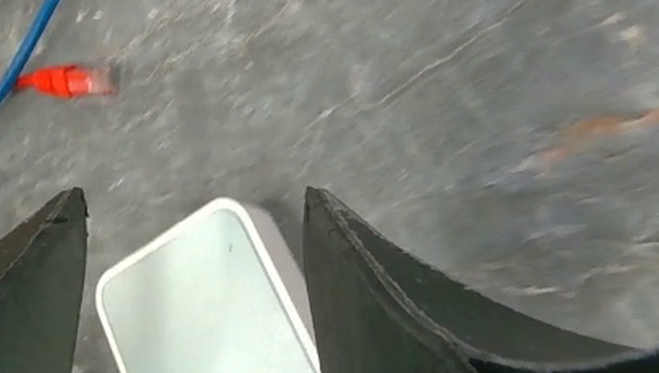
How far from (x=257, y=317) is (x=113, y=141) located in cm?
10.7

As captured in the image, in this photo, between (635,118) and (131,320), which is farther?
(131,320)

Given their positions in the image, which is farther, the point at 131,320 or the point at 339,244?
the point at 131,320

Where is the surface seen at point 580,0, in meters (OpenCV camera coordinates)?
(0.077, -0.059, 0.231)

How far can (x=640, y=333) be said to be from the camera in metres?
0.215

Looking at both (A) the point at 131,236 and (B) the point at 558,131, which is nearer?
(B) the point at 558,131

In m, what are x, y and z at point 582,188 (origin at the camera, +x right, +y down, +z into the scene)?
(0.073, 0.000, 0.224)

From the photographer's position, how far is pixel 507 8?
0.237 metres

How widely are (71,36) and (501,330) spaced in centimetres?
27.0

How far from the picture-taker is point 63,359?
118 mm

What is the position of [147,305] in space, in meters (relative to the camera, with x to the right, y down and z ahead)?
(-0.064, 0.042, 0.241)

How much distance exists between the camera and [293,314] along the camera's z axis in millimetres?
223

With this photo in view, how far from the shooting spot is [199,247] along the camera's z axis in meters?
0.235

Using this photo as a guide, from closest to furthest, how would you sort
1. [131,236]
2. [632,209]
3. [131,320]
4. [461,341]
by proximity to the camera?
[461,341] → [632,209] → [131,320] → [131,236]

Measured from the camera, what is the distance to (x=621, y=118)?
22.3cm

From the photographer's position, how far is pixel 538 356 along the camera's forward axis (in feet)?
0.229

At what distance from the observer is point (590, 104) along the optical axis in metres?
0.226

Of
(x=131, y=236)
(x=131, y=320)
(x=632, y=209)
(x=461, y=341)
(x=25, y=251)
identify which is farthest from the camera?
(x=131, y=236)

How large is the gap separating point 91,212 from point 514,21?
178mm

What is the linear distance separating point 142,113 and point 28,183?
67mm

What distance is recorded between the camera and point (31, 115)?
0.303m

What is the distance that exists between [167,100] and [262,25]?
0.165ft

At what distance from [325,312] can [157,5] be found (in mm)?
203
